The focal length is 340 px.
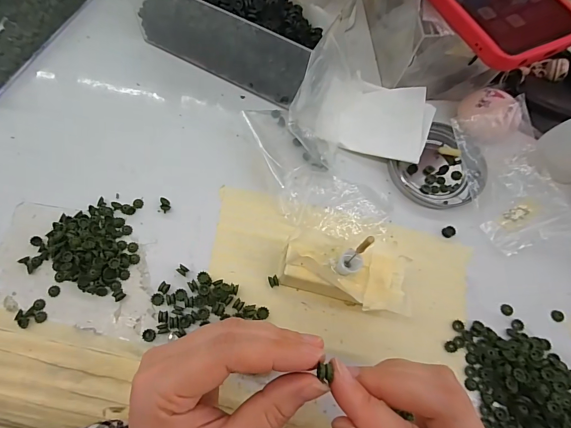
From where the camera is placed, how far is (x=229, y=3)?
0.294 meters

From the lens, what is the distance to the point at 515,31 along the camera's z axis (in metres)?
0.272

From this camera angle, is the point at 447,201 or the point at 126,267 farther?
the point at 447,201

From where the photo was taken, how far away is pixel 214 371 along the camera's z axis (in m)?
0.144

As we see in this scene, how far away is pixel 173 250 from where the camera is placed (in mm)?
257

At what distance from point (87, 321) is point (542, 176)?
381 millimetres

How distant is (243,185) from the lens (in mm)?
287

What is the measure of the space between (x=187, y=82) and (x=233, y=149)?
0.283 ft

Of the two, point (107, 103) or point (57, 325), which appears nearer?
point (57, 325)

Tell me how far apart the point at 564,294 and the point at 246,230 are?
0.248 metres

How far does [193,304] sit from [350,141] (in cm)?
18.9

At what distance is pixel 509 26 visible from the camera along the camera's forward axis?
272 mm

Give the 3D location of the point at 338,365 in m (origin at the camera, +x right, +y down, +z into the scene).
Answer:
(0.023, 0.070, 0.158)

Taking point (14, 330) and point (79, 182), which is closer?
point (14, 330)

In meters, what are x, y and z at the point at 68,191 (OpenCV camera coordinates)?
(-0.178, -0.018, 0.260)

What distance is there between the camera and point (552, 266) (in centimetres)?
29.4

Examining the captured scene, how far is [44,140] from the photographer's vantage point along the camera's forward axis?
0.276 meters

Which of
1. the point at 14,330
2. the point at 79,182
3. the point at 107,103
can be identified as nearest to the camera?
the point at 14,330

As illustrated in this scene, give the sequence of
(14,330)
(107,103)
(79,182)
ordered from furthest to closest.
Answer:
(107,103), (79,182), (14,330)

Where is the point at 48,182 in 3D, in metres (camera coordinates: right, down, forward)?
(-0.197, -0.026, 0.262)

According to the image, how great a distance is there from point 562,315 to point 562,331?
0.036 ft

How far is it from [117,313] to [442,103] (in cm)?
33.4

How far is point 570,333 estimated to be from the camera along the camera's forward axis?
279 millimetres
